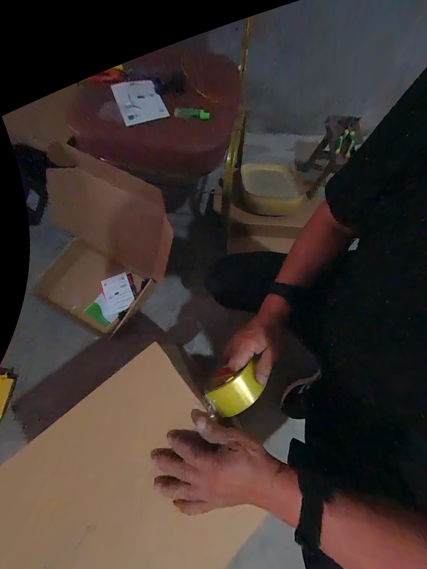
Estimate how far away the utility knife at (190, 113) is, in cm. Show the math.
Opposite edges: (174, 111), (210, 115)
Real size parallel to the image plane ≈ 8.4 cm
Size in the image = √((210 - 174)² + (115 - 111)²) = 36 px
Focal length ≈ 200 px
Distance = focal length × real size / size in the image = 200 × 8.4 / 36 = 46.7 cm
